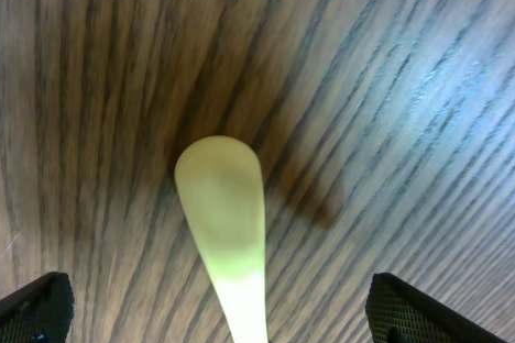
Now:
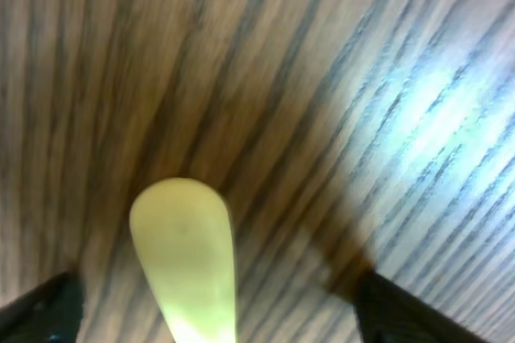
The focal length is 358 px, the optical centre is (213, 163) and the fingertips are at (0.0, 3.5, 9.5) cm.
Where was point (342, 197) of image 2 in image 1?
[358, 149]
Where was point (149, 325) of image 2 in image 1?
[187, 272]
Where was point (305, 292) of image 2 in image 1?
[324, 238]
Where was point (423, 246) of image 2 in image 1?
[429, 192]
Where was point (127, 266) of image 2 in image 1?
[168, 218]
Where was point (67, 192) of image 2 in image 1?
[118, 153]
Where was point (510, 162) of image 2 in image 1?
[507, 112]
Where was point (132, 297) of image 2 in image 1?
[173, 246]
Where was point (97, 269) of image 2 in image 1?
[142, 222]
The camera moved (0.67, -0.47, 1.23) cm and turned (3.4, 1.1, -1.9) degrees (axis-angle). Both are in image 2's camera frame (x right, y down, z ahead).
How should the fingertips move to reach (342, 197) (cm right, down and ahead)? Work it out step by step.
In image 1: (358, 149)
Lens distortion: small
Corrected for the turn = (358, 149) rotated by (-3.4, -1.1, 1.9) degrees = (350, 175)
Disparity in y = 175 - 197 = -22 px
Pixels from centre = 175 - 163 = 12 px
Depth = (focal length * move down - pixels from centre * move ahead) / disparity = (358 * (-0.47) - 12 * 1.23) / (-22) = (-168.26 - 14.76) / (-22) = -183.02 / (-22) = 8.3 cm
Right of the camera = (x - centre x) * depth / focal length = (342 - 213) * 8.3 / 358 = 3.0 cm
Down from the camera = (y - centre y) * depth / focal length = (197 - 163) * 8.3 / 358 = 0.8 cm
From the fingertips = (right, down, depth) - fingertips = (3.0, 0.8, 8.3) - (0.0, 3.5, 9.5) = (3.0, -2.7, -1.2) cm
Is that point where the fingertips would close? no
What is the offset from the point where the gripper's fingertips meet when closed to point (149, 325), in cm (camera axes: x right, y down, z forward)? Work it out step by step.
In image 1: (187, 272)
Lens distortion: small
Corrected for the turn = (187, 272) rotated by (-3.4, -1.1, 1.9) degrees = (175, 295)
Disparity in y = 295 - 325 = -30 px
Pixels from centre = 295 - 163 = 132 px
Depth = (focal length * move down - pixels from centre * move ahead) / disparity = (358 * (-0.47) - 132 * 1.23) / (-30) = (-168.26 - 162.36) / (-30) = -330.62 / (-30) = 11.0 cm
Right of the camera = (x - centre x) * depth / focal length = (149 - 213) * 11.0 / 358 = -2.0 cm
Down from the camera = (y - centre y) * depth / focal length = (325 - 163) * 11.0 / 358 = 5.0 cm
From the fingertips = (right, down, depth) - fingertips = (-2.0, 5.0, 11.0) - (0.0, 3.5, 9.5) = (-2.0, 1.5, 1.5) cm
Is that point where the fingertips would close? no
